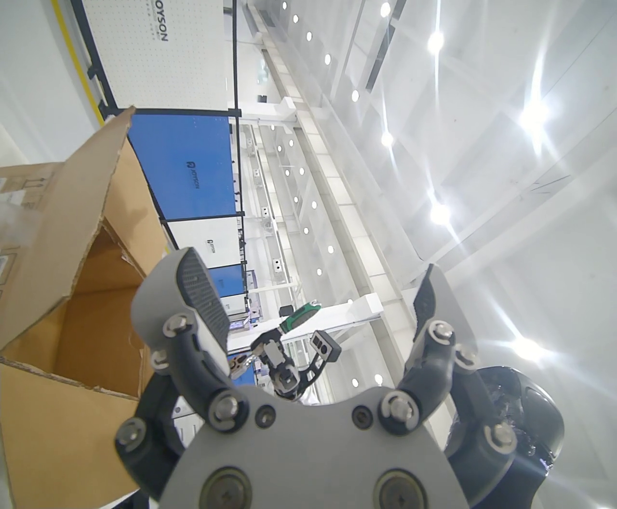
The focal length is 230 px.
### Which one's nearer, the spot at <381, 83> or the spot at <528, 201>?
the spot at <528, 201>

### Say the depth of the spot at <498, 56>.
9.5 ft

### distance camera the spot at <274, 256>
22.7 ft

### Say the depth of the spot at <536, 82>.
8.5 ft

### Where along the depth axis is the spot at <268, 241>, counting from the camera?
22.8 ft

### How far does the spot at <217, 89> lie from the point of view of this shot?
6.4 ft

